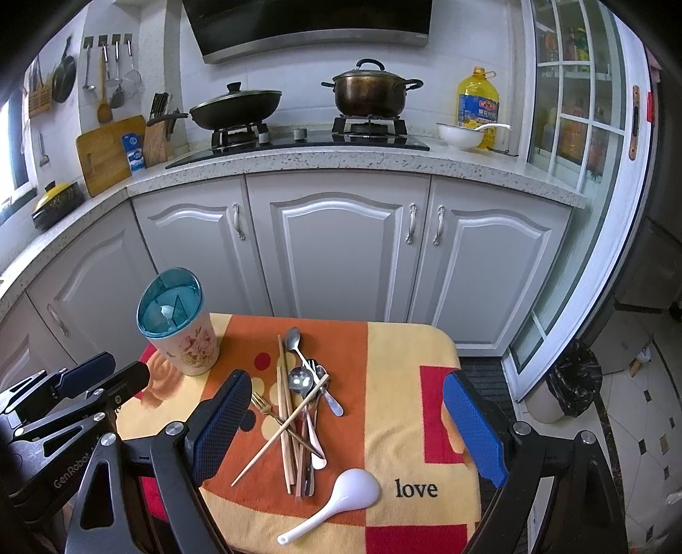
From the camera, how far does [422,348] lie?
1.402ft

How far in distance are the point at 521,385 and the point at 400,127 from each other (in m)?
1.021

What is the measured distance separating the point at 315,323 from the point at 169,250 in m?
0.625

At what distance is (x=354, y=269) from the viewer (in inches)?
28.53

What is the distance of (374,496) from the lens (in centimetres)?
25.1

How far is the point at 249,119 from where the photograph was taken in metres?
0.649

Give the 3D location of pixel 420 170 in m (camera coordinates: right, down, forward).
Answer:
(0.165, -0.285, 0.501)

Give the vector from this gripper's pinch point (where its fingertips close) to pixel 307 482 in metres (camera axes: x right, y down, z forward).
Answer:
(-0.045, 0.184, 0.137)

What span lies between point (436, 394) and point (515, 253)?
0.519 m

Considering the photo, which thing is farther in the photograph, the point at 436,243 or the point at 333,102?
the point at 333,102

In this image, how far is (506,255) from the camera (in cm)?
63.5

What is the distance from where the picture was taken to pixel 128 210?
0.600 m

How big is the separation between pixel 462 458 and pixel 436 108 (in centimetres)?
113.0

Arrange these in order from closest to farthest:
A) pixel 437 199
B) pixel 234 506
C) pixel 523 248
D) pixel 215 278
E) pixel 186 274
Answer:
pixel 234 506
pixel 186 274
pixel 437 199
pixel 523 248
pixel 215 278

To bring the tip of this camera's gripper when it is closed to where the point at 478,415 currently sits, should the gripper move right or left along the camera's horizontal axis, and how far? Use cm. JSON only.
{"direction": "right", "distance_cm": 4.8}

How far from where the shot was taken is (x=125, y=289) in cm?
64.5

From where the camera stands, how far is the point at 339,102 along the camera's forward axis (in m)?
0.634

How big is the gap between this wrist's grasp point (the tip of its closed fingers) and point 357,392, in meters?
0.261

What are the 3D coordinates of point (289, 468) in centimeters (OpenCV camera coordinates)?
(-6.8, 20.8, 27.7)

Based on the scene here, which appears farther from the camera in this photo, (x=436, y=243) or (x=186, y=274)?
(x=436, y=243)

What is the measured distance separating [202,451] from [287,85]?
3.997ft

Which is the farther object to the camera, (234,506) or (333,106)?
(333,106)

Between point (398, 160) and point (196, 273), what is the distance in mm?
709

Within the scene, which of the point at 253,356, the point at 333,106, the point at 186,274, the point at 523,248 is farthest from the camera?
the point at 333,106

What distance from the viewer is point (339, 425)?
331 millimetres

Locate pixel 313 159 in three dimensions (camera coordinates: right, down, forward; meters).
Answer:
(-0.065, -0.311, 0.506)

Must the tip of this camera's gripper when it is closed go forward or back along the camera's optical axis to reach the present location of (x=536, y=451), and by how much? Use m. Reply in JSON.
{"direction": "back", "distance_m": 0.073}
